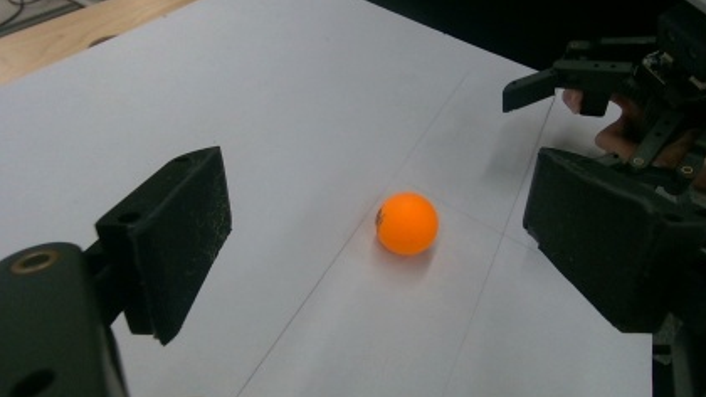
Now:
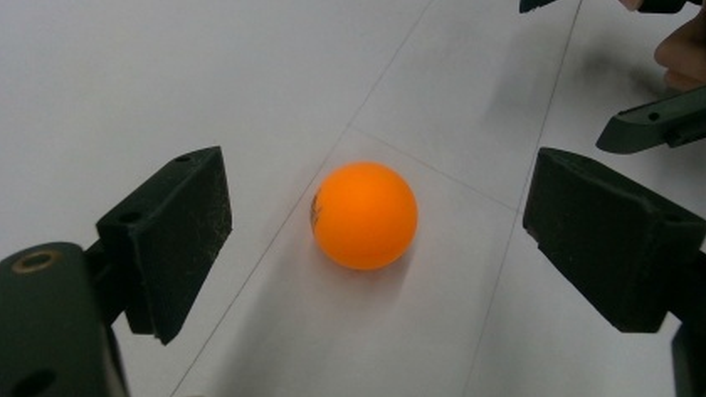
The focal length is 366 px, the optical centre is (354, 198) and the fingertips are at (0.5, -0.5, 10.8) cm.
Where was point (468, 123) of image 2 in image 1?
[471, 179]
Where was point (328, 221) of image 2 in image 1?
[389, 221]
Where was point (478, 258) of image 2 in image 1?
[476, 260]
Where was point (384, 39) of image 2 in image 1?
[416, 123]
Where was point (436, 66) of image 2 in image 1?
[450, 142]
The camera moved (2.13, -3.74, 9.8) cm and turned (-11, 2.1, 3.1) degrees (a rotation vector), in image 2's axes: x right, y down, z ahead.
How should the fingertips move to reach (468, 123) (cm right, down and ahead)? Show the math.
In image 1: (471, 179)
Lens distortion: small
Corrected for the turn = (471, 179) rotated by (11, -2.1, -3.1) degrees = (457, 101)
Shift in y = 101 - 123 = -22 px
Pixels from centre = 101 - 198 = -97 px
Depth = (focal length * move down - pixels from centre * move ahead) / shift = (366 * (-3.74) - (-97) * 9.8) / (-22) = (-1368.84 - (-950.6)) / (-22) = -418.24 / (-22) = 19.0 cm
Right of the camera = (x - centre x) * depth / focal length = (468 - 354) * 19.0 / 366 = 5.9 cm
Down from the camera = (y - centre y) * depth / focal length = (123 - 198) * 19.0 / 366 = -3.9 cm
From the fingertips = (right, down, depth) - fingertips = (5.9, -3.9, 19.0) - (0.5, -0.5, 10.8) = (5.4, -3.4, 8.2) cm
Between the fingers? no
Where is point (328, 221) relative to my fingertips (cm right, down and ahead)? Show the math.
In image 1: (389, 221)
Lens distortion: small
Corrected for the turn = (389, 221) rotated by (11, -2.1, -3.1) degrees = (375, 149)
Shift in y = 149 - 221 = -72 px
Pixels from centre = 149 - 198 = -49 px
Depth = (focal length * move down - pixels from centre * move ahead) / shift = (366 * (-3.74) - (-49) * 9.8) / (-72) = (-1368.84 - (-480.2)) / (-72) = -888.64 / (-72) = 12.3 cm
Right of the camera = (x - centre x) * depth / focal length = (328 - 354) * 12.3 / 366 = -0.9 cm
Down from the camera = (y - centre y) * depth / focal length = (221 - 198) * 12.3 / 366 = 0.8 cm
From the fingertips = (right, down, depth) - fingertips = (-0.9, 0.8, 12.3) - (0.5, -0.5, 10.8) = (-1.4, 1.3, 1.5) cm
Between the fingers? maybe
